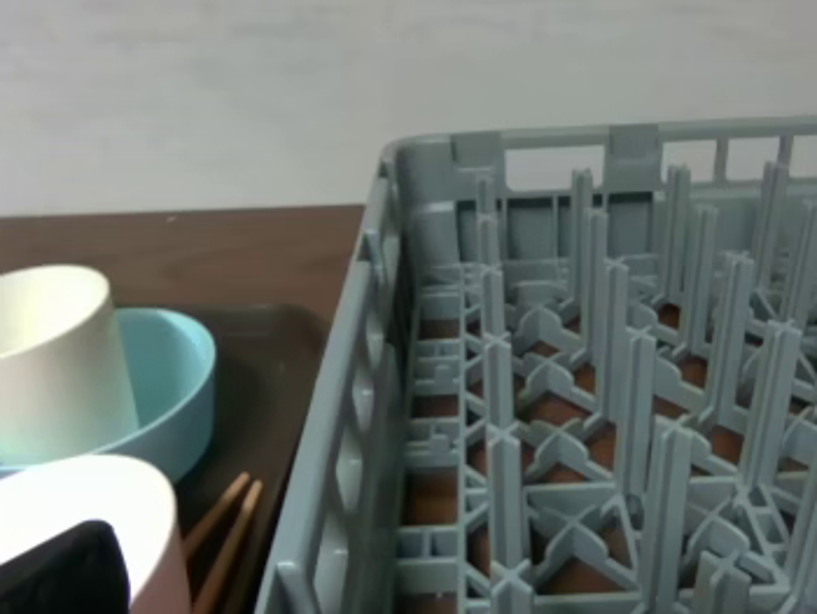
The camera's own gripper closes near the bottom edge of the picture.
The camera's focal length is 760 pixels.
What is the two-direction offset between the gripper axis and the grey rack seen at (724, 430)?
108 millimetres right, then 122 millimetres down.
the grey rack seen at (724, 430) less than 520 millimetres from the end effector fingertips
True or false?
True.
